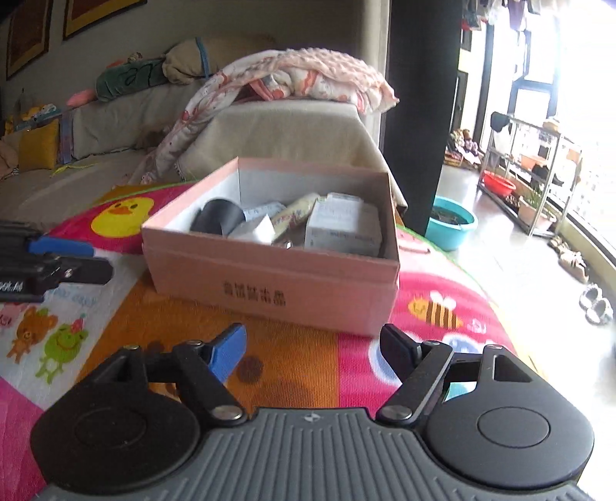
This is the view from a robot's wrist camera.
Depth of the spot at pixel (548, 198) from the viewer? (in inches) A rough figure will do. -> 61 in
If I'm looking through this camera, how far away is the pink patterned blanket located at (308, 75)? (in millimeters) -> 425 mm
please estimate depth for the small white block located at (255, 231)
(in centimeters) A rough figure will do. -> 24 cm
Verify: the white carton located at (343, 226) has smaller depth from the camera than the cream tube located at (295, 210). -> yes
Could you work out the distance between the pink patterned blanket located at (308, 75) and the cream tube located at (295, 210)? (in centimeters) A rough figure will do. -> 29 cm
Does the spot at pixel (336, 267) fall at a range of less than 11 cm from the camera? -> no
